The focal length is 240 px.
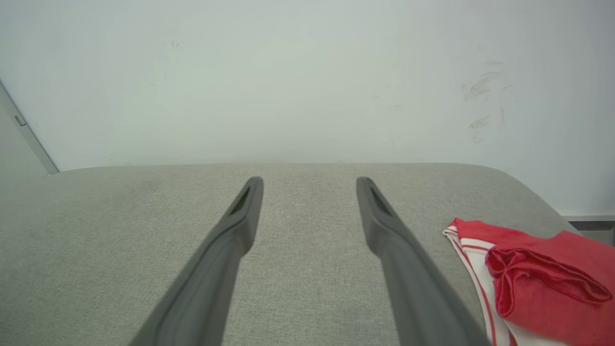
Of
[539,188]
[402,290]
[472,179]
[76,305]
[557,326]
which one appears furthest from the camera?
[539,188]

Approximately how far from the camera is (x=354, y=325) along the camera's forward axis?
0.214 meters

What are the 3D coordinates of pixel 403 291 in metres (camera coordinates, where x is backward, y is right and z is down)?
(-0.064, 0.027, 0.034)

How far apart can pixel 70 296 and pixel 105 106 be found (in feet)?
2.092

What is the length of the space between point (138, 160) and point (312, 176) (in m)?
0.650

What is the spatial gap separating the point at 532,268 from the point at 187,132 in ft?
2.523

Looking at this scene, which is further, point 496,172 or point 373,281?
point 496,172

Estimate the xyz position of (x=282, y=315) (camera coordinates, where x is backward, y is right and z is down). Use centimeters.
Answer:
(-22.4, -2.3, 14.2)

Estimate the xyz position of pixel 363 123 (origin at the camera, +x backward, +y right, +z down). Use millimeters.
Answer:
(-623, 152, -123)

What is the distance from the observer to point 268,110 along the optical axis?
63.3 cm

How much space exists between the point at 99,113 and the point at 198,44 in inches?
16.14

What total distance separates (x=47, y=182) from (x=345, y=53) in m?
0.772

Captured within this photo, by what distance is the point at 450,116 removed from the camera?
1.941 feet

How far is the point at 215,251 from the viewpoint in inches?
2.80

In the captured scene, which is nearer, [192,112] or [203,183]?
[203,183]

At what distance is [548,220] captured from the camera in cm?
32.0

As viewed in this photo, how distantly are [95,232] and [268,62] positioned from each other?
1.588ft

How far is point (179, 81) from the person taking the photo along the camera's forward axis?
0.622m

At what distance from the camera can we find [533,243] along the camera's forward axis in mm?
262

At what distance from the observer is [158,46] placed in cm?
58.6

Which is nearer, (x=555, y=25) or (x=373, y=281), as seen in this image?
(x=373, y=281)

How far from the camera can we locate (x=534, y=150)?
607 mm

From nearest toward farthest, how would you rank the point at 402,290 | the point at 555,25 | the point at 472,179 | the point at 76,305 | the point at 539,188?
1. the point at 402,290
2. the point at 76,305
3. the point at 472,179
4. the point at 555,25
5. the point at 539,188
